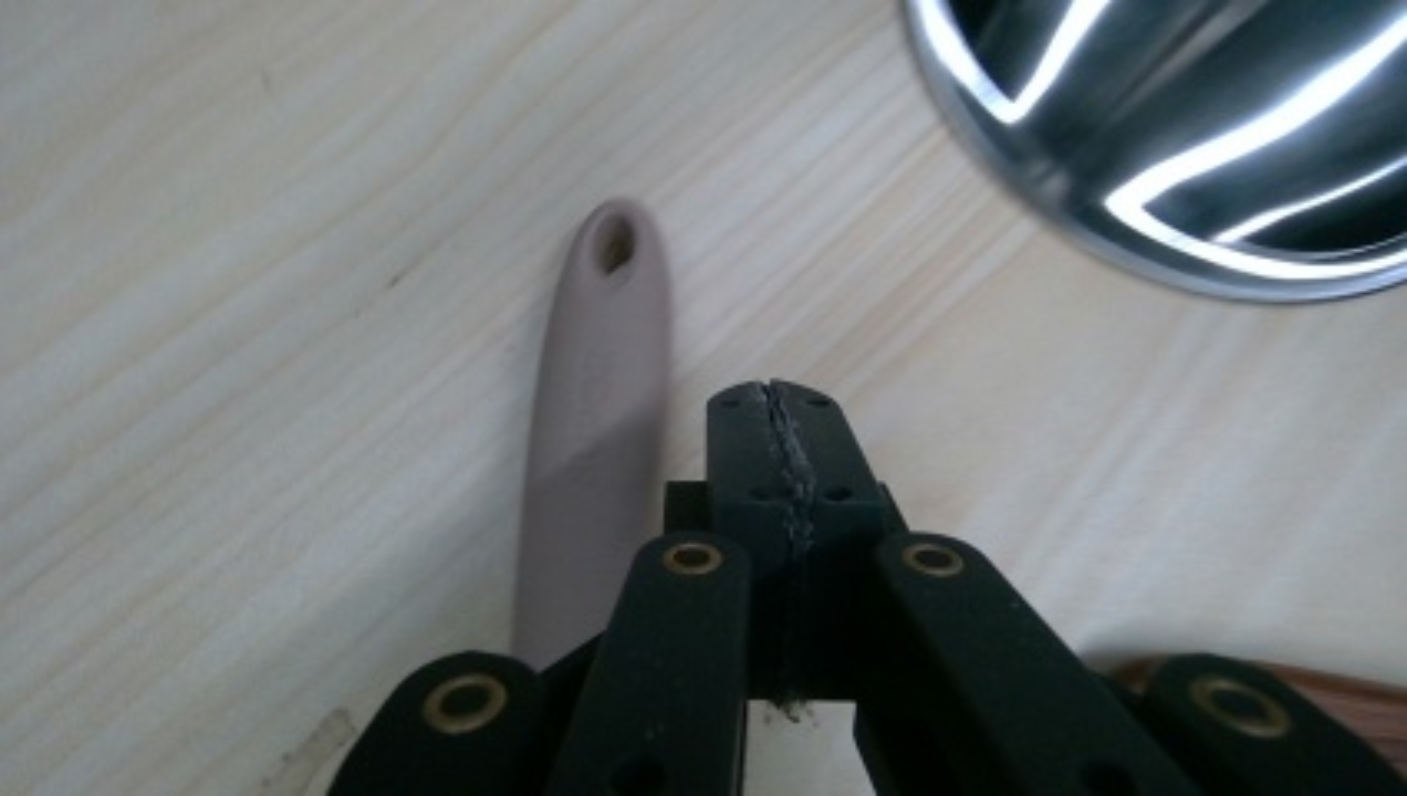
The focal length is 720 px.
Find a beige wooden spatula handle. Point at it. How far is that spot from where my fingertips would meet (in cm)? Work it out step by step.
Where the fingertips would meet: at (765, 445), depth ≈ 11.4 cm
Beige wooden spatula handle: at (592, 436), depth ≈ 12.6 cm
Ahead = object depth − fingertip depth = 12.6 − 11.4 = 1.2 cm
Right of the fingertips ≈ -2.9 cm
Down from the fingertips ≈ -0.1 cm
Distance = √(ahead² + right² + down²) = √(1.2² + (-2.9)² + (-0.1)²) = 3.1 cm
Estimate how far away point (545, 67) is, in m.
0.150
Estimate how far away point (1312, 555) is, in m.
0.136
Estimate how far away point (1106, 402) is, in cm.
14.0
